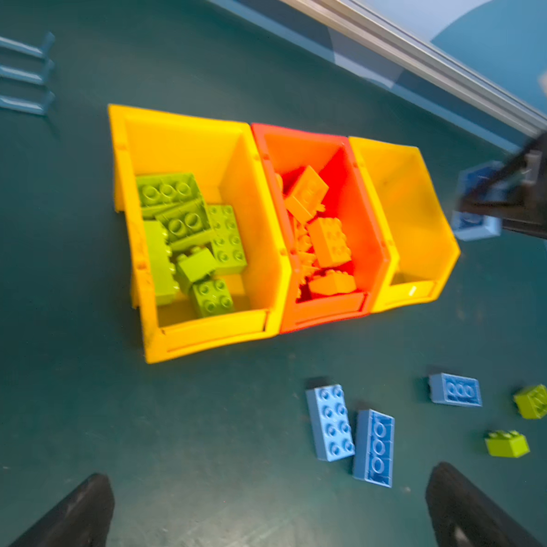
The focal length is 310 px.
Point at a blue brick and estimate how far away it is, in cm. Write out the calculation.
Pixel: (333, 440)
Edge pixels: (312, 426), (347, 420)
Size in pixels = √((347 - 312)² + (426 - 420)²) = 36 px
True size ≈ 3.6 cm
Depth = focal length · true size / size in pixels = 310 · 3.6 / 36 = 31.0 cm
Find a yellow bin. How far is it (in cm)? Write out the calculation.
Pixel: (160, 143)
Edge pixels: (128, 234), (273, 208)
Size in pixels = √((273 - 128)² + (234 - 208)²) = 147 px
True size ≈ 11.8 cm
Depth = focal length · true size / size in pixels = 310 · 11.8 / 147 = 24.9 cm
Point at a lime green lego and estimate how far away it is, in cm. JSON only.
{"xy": [506, 444], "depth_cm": 38.9}
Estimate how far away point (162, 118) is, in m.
0.249
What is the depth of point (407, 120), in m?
0.554
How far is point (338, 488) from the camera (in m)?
0.306
